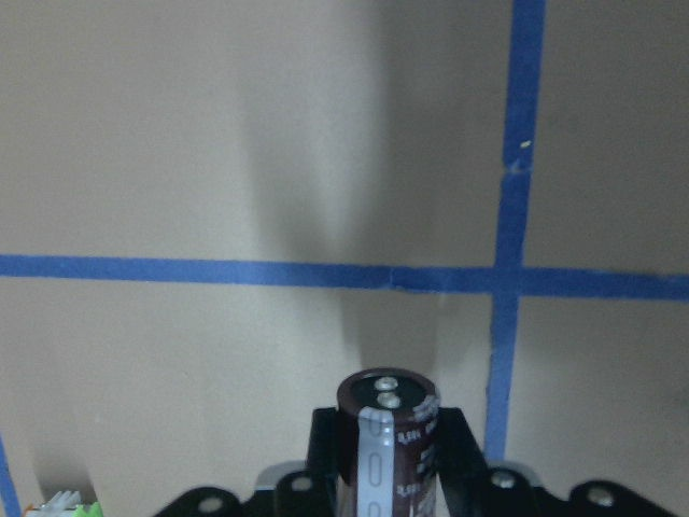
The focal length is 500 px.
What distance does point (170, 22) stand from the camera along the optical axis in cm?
17.4

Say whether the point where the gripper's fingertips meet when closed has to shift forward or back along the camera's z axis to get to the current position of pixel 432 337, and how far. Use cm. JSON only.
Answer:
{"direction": "forward", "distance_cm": 3.2}

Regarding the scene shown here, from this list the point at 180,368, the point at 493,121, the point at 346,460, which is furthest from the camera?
the point at 180,368

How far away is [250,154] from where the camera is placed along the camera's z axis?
7.21 inches

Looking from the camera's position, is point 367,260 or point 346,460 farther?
point 367,260

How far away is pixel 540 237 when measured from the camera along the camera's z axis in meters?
0.176

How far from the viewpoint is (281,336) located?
0.665 feet

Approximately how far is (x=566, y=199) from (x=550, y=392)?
7.5 centimetres

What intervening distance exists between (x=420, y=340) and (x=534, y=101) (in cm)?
9.5

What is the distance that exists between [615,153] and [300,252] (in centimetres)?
11.5

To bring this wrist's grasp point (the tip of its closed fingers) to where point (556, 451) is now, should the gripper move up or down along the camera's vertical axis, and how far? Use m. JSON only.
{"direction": "down", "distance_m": 0.019}

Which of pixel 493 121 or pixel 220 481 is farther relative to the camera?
pixel 220 481

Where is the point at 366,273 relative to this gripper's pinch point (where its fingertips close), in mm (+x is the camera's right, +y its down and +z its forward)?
(-5, -53, 29)

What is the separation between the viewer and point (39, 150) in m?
0.195

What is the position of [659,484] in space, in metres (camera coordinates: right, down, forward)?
(0.123, 0.090, 0.196)

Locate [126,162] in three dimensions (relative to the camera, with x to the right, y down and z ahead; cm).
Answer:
(-8.6, -3.7, 19.1)

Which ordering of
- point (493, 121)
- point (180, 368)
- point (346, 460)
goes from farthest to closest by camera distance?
point (180, 368) → point (493, 121) → point (346, 460)

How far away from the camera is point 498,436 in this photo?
20.1 centimetres

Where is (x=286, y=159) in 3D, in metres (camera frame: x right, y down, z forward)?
(-0.023, -0.036, 0.182)

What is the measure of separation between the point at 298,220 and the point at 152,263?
0.212ft

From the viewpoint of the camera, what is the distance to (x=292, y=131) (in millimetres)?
179

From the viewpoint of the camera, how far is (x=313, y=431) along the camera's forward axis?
0.471 feet

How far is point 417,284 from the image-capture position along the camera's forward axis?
0.615ft

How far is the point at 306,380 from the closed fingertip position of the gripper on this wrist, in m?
0.055

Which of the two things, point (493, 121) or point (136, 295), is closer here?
point (493, 121)

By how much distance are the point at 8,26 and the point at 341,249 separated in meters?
0.149

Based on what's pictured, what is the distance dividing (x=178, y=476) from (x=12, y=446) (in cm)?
8.6
